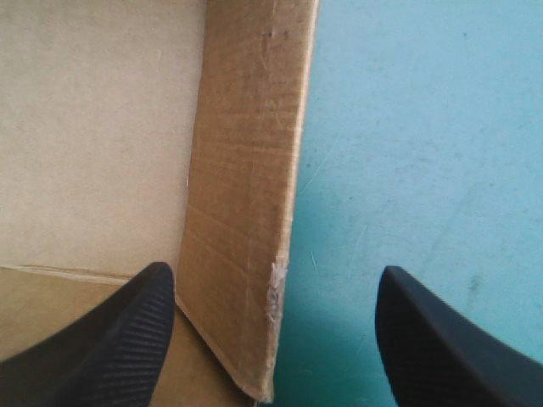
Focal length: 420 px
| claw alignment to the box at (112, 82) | 93 mm to the left, 42 mm up |
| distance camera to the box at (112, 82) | 243 mm |
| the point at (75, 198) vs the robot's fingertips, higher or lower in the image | higher |
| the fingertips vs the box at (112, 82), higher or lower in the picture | lower |
